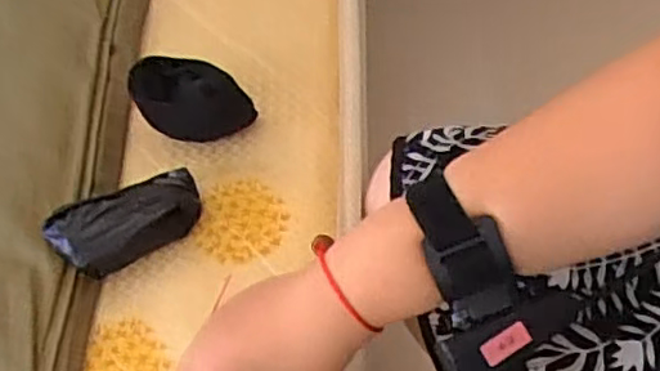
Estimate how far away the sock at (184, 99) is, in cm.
52.8
